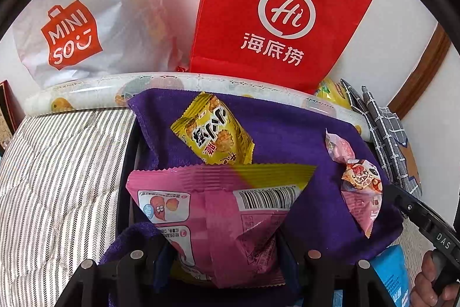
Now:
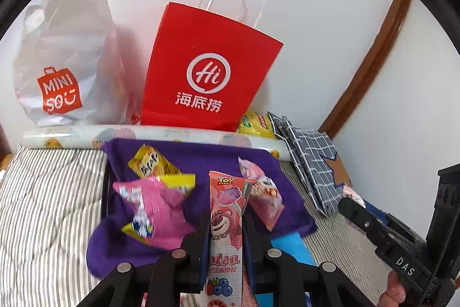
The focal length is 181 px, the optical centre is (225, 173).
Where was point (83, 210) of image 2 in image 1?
[94, 204]
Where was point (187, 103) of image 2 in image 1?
[257, 49]
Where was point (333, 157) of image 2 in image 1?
[404, 143]
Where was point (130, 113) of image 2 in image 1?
[174, 63]
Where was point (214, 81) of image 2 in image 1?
[295, 23]
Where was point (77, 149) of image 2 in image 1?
[95, 109]
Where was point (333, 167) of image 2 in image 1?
[406, 155]
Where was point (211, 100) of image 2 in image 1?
[290, 49]
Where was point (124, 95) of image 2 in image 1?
[165, 37]
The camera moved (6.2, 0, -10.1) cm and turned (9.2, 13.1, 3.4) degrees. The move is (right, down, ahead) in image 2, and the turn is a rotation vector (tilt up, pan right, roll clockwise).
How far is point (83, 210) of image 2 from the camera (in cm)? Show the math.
Match in image 1: (94, 204)
Lens distortion: too large to triangulate
Depth by eye ≈ 19.2 cm
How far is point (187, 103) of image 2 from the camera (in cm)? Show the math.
Match in image 1: (257, 49)
Lens distortion: too large to triangulate
Depth by eye ≈ 33.9 cm
